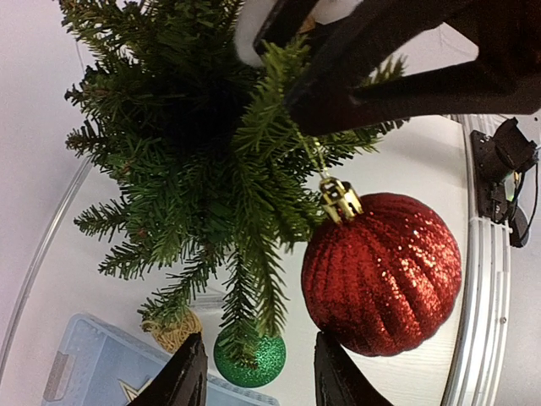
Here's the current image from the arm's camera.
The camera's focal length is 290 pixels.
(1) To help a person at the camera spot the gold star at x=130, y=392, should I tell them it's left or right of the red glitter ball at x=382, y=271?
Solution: left
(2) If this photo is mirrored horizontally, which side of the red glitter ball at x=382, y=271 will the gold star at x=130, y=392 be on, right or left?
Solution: right
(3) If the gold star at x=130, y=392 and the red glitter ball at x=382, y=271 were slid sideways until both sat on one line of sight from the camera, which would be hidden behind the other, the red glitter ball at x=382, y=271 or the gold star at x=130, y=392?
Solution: the gold star
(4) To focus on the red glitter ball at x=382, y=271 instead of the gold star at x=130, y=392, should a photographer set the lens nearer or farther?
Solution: nearer
